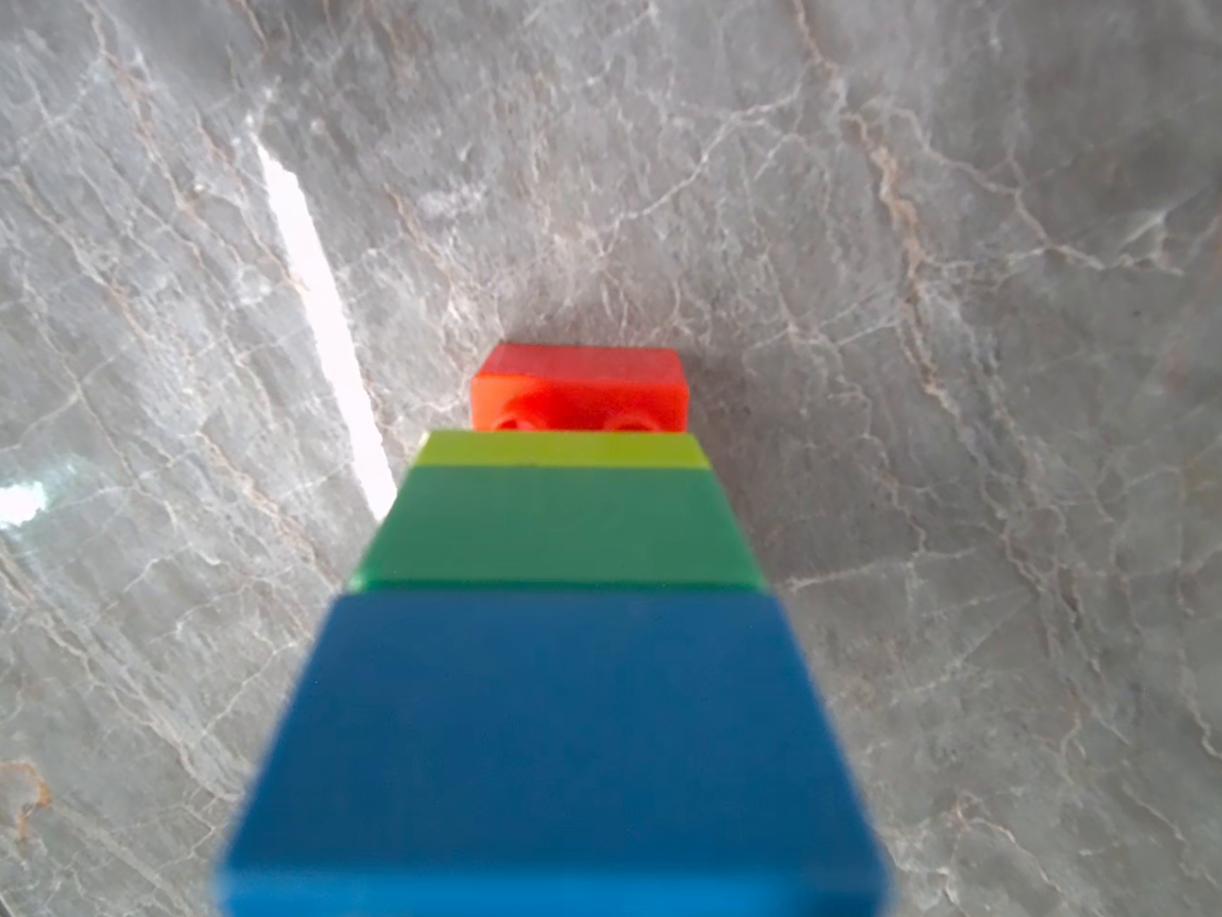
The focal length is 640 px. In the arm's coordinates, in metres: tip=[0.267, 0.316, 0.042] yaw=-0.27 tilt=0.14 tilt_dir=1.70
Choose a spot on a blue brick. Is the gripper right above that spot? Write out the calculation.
Blue brick: pixel (644, 834)
Spot straight below the gripper: (560, 639)
Gap right in the picture ≈ 0.008 m
Gap up in the picture ≈ 0.045 m, ignoring height (the point only appears below the landing spot because of the viewpoint)
Picture right, in the arm's axes = (cos(yaw), sin(yaw)) = (cos(-0.27), sin(-0.27)) = (0.964, -0.267)
Picture up, in the arm's axes = (-sin(yaw), cos(yaw)) = (0.267, 0.964)
Move = gap right × picture right + gap up × picture up = 0.008 × (0.964, -0.267) + 0.045 × (0.267, 0.964) = (0.020, 0.041) m
New position = tip + move = (0.267, 0.316) + (0.020, 0.041) = (0.287, 0.357) m
Length of the move = √(0.020² + 0.041²) = 0.046 m
Lined up (within 0.02 m)? 0.046 ≥ 0.02, so no
